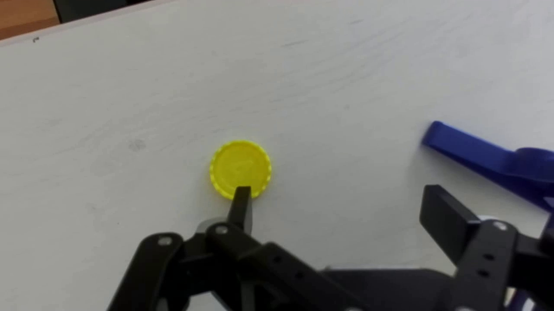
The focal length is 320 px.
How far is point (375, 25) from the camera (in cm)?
17.5
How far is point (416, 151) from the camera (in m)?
0.18
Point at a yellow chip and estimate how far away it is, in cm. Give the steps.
Location: (241, 164)
Endpoints: (209, 171), (271, 167)
Span in the image = √((271 − 209)² + (171 − 167)²) = 62 px
Real span ≈ 3.2 cm
Depth = focal length × real span ÷ span in the image = 320 × 3.2 ÷ 62 = 16.5 cm
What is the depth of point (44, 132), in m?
0.16
